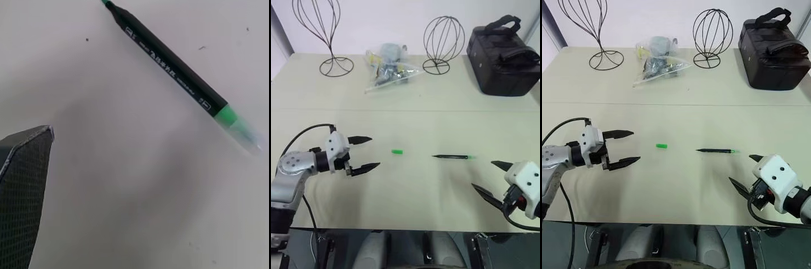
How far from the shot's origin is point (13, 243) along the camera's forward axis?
0.070m

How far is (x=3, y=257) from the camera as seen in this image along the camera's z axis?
0.065 meters

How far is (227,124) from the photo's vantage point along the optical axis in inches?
8.44

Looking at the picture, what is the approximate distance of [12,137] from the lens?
0.087 metres

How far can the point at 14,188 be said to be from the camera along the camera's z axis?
7.1cm

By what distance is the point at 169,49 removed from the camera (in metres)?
0.211

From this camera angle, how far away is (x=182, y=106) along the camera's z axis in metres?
0.217

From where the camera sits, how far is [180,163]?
197mm
